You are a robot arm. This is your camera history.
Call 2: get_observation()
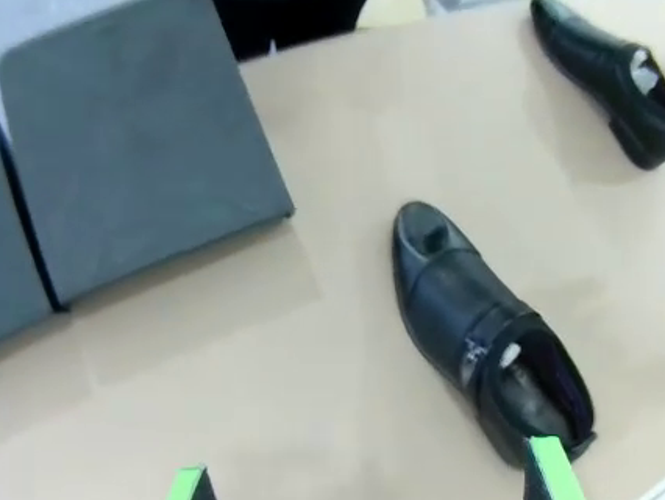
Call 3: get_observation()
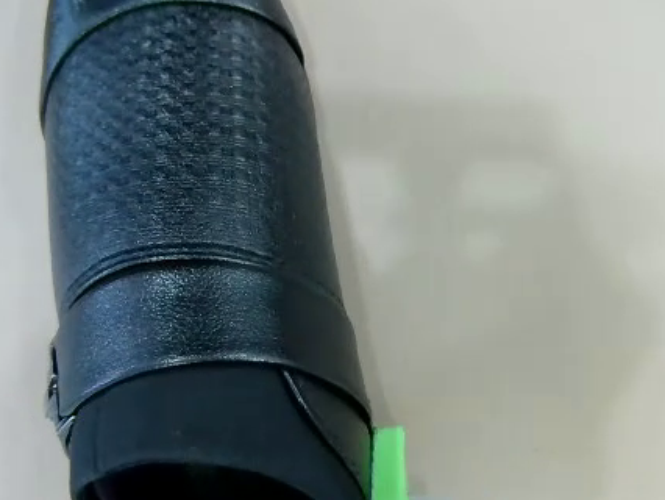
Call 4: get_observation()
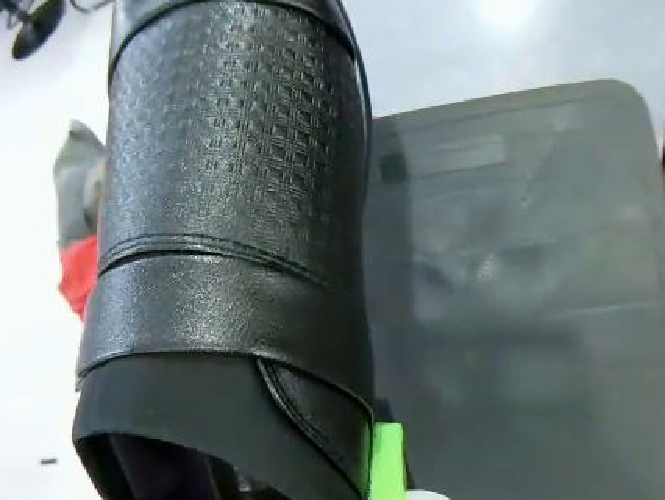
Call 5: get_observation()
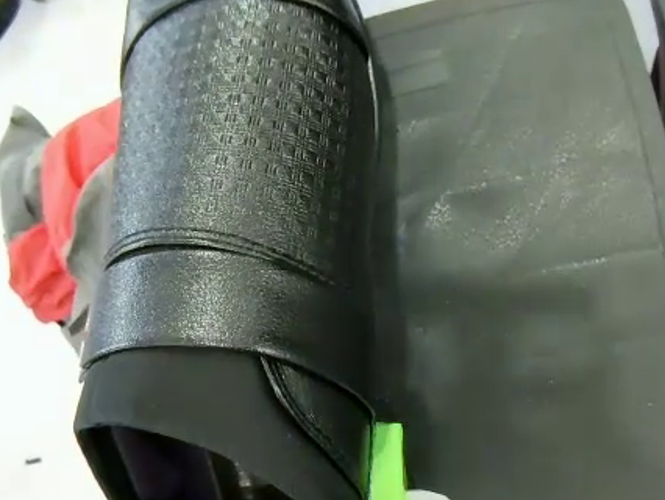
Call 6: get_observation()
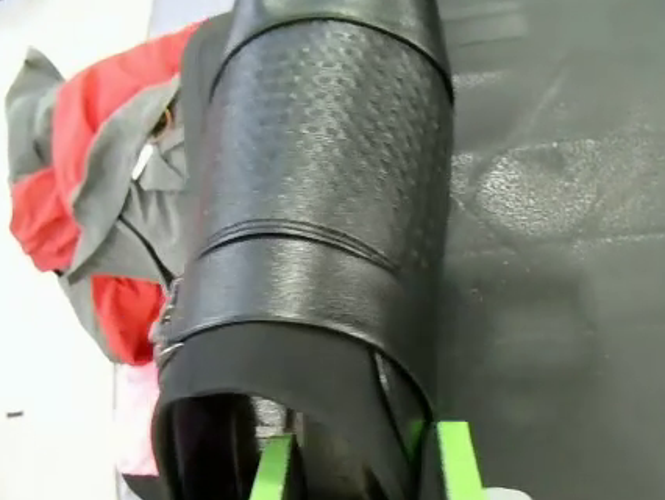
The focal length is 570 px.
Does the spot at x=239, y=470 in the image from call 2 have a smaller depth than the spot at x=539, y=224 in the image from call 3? nope
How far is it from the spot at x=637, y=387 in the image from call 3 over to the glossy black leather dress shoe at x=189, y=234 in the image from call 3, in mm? 168 mm
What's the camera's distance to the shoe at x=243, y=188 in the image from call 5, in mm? 118 mm
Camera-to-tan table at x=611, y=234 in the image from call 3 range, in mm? 179 mm
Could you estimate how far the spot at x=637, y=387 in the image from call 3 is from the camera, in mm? 185 mm
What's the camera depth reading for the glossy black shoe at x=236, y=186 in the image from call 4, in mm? 117 mm
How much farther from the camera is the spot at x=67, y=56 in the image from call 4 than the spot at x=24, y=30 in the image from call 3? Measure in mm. 1944 mm
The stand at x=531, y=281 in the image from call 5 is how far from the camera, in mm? 196 mm
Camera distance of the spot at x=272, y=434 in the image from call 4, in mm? 100 mm
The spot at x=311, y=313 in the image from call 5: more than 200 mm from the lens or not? nope
